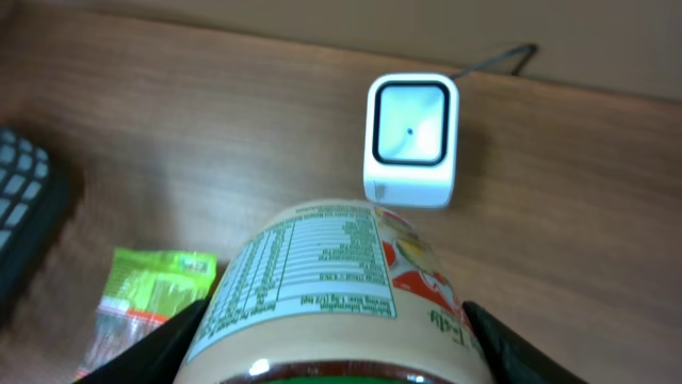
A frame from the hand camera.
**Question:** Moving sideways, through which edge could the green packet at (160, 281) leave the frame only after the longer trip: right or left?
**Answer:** Right

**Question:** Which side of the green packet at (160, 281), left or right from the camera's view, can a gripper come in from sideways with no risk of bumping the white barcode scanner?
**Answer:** Left

